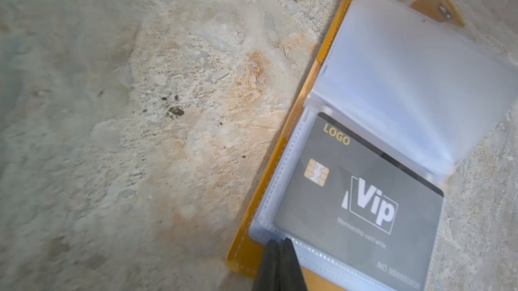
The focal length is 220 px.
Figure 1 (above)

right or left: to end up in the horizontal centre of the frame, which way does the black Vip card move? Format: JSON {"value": "left"}
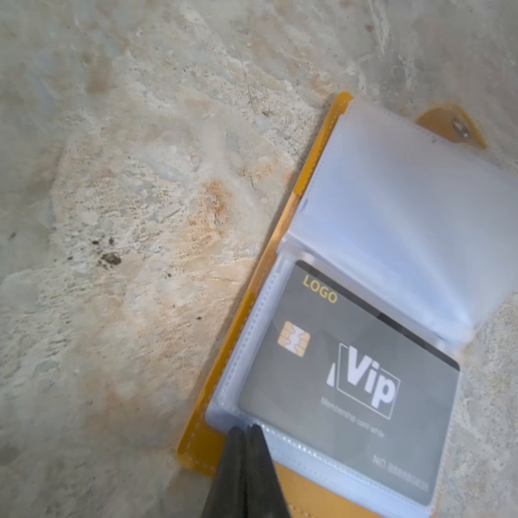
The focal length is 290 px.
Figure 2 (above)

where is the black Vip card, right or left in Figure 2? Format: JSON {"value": "right"}
